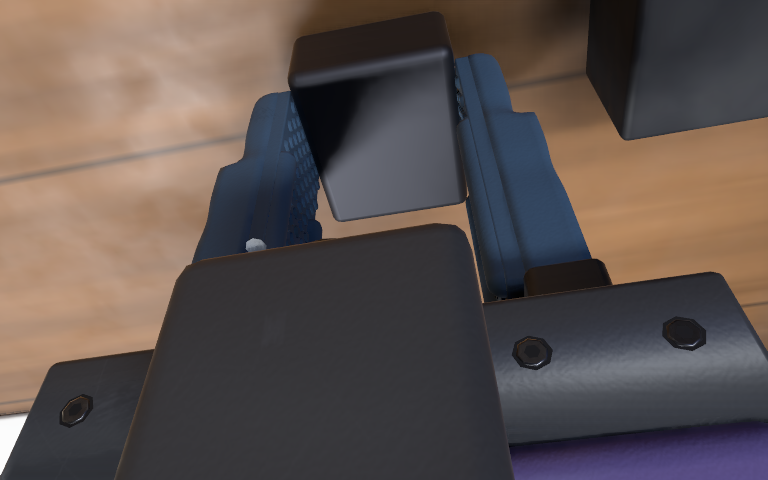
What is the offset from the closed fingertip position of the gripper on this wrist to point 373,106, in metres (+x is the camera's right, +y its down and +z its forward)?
(-0.002, -0.001, -0.011)

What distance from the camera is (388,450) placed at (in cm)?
4.1

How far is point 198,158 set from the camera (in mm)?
184

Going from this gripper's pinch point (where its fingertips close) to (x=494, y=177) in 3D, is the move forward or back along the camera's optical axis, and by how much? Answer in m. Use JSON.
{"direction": "back", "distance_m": 0.047}

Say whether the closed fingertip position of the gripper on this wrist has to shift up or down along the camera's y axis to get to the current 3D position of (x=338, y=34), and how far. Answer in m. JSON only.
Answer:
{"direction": "up", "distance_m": 0.021}

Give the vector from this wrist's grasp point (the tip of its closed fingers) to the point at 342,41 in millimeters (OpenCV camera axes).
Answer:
(-10, -18, -9)

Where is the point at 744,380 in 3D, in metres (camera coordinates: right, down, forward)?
(0.039, 0.015, 0.061)

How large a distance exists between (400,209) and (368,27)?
52 mm

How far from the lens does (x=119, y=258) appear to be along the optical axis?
0.712 feet

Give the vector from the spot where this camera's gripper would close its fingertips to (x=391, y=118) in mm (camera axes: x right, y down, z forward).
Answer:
(3, 2, -8)

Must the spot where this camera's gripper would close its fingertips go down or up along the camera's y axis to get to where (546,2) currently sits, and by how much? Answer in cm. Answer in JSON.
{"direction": "up", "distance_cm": 3.0}

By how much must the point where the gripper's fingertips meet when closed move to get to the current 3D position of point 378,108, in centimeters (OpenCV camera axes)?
(-0.1, 0.0, -1.0)

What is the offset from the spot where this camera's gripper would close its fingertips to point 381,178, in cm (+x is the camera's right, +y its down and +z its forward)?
(0.0, 1.6, 0.6)

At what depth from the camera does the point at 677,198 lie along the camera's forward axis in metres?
0.202

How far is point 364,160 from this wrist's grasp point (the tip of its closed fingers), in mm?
12

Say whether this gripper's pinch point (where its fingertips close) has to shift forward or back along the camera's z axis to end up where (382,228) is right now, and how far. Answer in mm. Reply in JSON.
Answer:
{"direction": "forward", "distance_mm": 54}

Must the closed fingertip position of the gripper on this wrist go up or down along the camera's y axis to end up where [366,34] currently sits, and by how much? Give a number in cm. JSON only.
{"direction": "up", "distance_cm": 2.0}

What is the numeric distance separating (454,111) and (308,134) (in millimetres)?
39

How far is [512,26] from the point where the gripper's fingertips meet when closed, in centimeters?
4.4

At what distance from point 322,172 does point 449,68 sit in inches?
1.81
